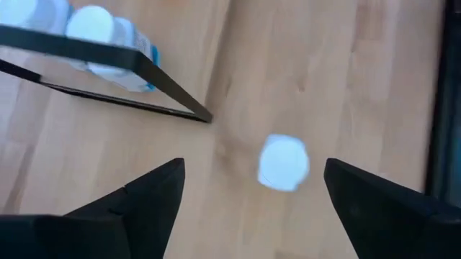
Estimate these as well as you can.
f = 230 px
Suppose the white bottle at (94, 26) stays put and the white cap at (284, 158) gets nudged toward it. Seen from the camera, does the white cap at (284, 158) slide left or right? Return JSON. -> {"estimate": "left"}
If this photo is mirrored horizontally, which side of the white bottle at (94, 26) will the white cap at (284, 158) be on, left or right? Return JSON. -> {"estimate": "left"}
Picture a shutter sliding down over the image from the top. Which gets covered first: the white cap at (284, 158) or the white bottle at (94, 26)? Return JSON. -> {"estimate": "the white bottle"}
